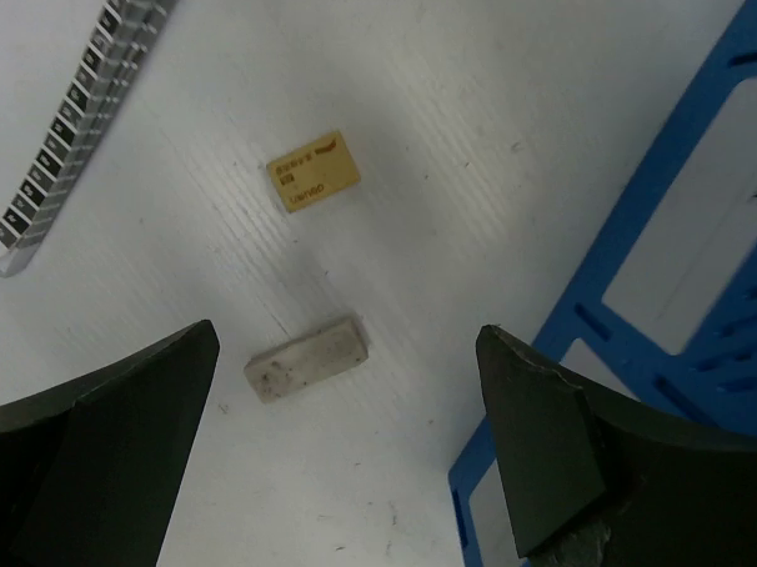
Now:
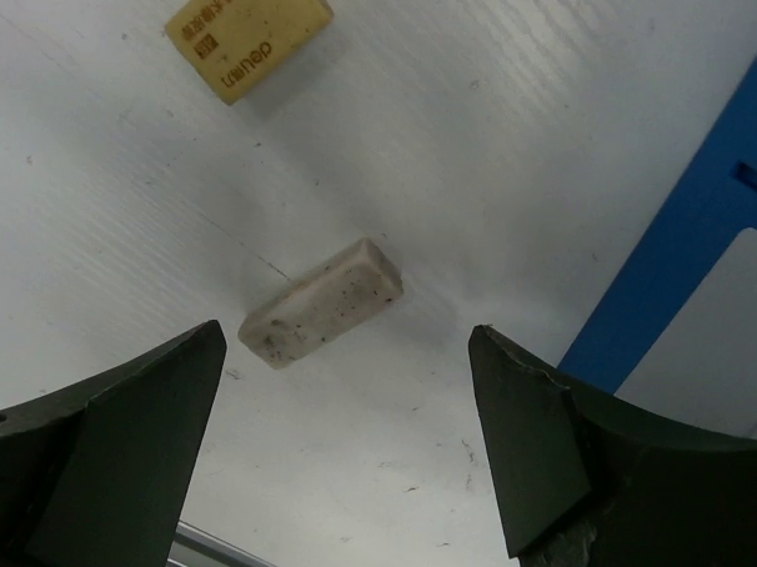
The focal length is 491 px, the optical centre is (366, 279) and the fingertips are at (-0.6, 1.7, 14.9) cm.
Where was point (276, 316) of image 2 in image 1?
[276, 359]
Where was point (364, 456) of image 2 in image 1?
[306, 506]
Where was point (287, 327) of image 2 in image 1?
[282, 369]
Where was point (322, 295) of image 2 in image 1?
[313, 348]
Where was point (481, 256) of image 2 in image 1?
[422, 342]
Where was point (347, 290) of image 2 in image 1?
[331, 347]
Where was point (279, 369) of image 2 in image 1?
[266, 403]
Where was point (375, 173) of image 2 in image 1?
[364, 274]
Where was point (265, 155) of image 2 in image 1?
[298, 249]
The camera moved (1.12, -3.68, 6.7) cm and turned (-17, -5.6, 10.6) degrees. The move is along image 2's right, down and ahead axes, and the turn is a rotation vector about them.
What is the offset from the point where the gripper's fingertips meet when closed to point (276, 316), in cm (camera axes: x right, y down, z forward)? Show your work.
Match in image 1: (276, 359)
Lens distortion: small
Corrected for the turn = (276, 359) rotated by (17, 5.6, -10.6) degrees = (328, 223)
Shift in y = 223 - 316 = -93 px
Pixels from centre = 223 - 279 = -56 px
Depth = (focal length * move down - pixels from centre * move ahead) / shift = (491 * (-3.68) - (-56) * 6.7) / (-93) = (-1806.88 - (-375.2)) / (-93) = -1431.68 / (-93) = 15.4 cm
Right of the camera = (x - centre x) * depth / focal length = (276 - 366) * 15.4 / 491 = -2.8 cm
Down from the camera = (y - centre y) * depth / focal length = (316 - 279) * 15.4 / 491 = 1.2 cm
Offset = (right, down, depth) - fingertips = (-2.8, 1.2, 15.4) - (-0.6, 1.7, 14.9) = (-2.2, -0.5, 0.5) cm
Is that point where the fingertips would close? maybe
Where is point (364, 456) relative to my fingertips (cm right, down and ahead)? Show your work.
Match in image 1: (306, 506)
Lens distortion: small
Corrected for the turn = (306, 506) rotated by (17, 5.6, -10.6) degrees = (384, 349)
Shift in y = 349 - 456 = -107 px
Pixels from centre = 349 - 279 = 70 px
Depth = (focal length * move down - pixels from centre * move ahead) / shift = (491 * (-3.68) - 70 * 6.7) / (-107) = (-1806.88 - 469) / (-107) = -2275.88 / (-107) = 21.3 cm
Right of the camera = (x - centre x) * depth / focal length = (364 - 366) * 21.3 / 491 = -0.1 cm
Down from the camera = (y - centre y) * depth / focal length = (456 - 279) * 21.3 / 491 = 7.7 cm
Offset = (right, down, depth) - fingertips = (-0.1, 7.7, 21.3) - (-0.6, 1.7, 14.9) = (0.5, 6.0, 6.4) cm
Is that point where the fingertips would close? no
